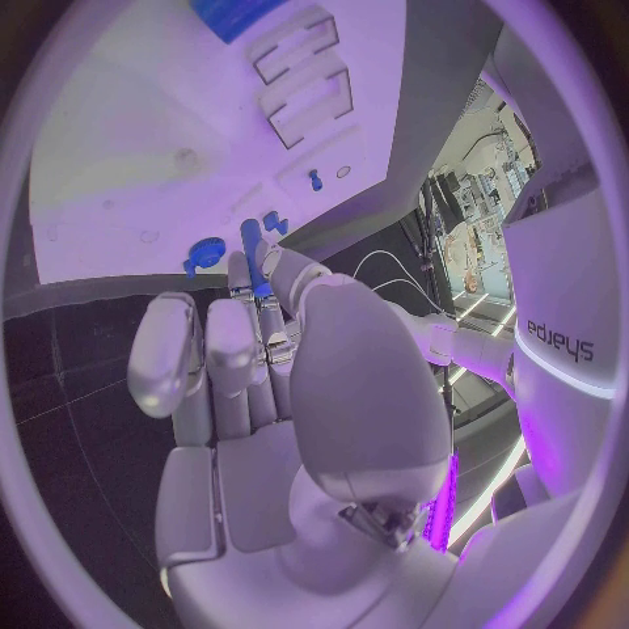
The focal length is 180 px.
Input: Can you see whether the point at (x=191, y=191) or the point at (x=173, y=240) is farther from the camera?
Output: point at (x=173, y=240)
Input: Along the viewing direction, how far away is the point at (x=342, y=139)? Report lengths in m.
Output: 0.163
Input: what depth is the point at (x=298, y=245) at
Report lengths in m.
Output: 0.446
Input: distance from the point at (x=173, y=240) to the point at (x=191, y=191)? Report lengths in m.
Output: 0.085
Input: Which is the closer of the two, the point at (x=228, y=198) or the point at (x=215, y=155)?
Output: point at (x=215, y=155)
Input: So how far is the point at (x=228, y=198) from the point at (x=342, y=139)? Report lengths in m.
Output: 0.145
Input: Say the depth of the point at (x=321, y=229). Report lengths in m.
Output: 0.415
